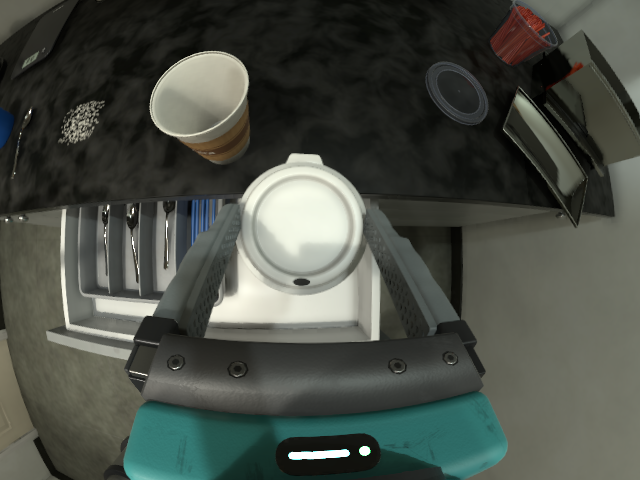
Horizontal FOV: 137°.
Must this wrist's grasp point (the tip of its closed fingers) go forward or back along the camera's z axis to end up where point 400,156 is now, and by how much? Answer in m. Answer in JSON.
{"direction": "forward", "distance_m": 0.140}

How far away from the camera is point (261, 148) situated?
0.290m

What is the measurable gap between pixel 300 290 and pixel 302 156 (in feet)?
0.294

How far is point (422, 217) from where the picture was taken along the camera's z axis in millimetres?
805

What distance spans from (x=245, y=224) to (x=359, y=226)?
0.071m

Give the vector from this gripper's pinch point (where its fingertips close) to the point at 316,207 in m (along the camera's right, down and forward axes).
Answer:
(0.008, -0.007, 0.002)

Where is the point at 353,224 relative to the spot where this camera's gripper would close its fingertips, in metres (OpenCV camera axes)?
(0.032, 0.004, 0.000)

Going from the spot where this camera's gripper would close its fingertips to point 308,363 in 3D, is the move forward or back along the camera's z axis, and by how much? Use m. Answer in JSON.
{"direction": "back", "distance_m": 0.111}

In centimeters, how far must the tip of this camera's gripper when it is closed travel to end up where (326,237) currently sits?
1.9

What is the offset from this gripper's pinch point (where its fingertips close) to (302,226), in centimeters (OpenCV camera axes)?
(0.0, 0.6, 0.0)

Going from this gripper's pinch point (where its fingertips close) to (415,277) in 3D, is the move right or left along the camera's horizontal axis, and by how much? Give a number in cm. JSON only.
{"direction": "right", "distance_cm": 5.0}

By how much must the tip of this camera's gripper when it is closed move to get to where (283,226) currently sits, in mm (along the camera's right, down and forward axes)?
(-12, 6, -1)

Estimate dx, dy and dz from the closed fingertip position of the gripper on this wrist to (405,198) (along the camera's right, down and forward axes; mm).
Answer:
(118, -38, 155)

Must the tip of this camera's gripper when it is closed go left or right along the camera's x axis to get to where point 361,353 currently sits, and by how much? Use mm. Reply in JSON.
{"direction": "right", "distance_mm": 21}

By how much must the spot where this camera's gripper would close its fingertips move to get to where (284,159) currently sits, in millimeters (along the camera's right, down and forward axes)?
(-30, -77, 125)

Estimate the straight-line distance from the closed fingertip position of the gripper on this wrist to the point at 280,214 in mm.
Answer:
14

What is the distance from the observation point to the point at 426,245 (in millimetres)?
1200

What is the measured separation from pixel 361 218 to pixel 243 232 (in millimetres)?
74

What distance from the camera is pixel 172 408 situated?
0.041 meters

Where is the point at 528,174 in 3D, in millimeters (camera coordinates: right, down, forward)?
(339, -107, 333)
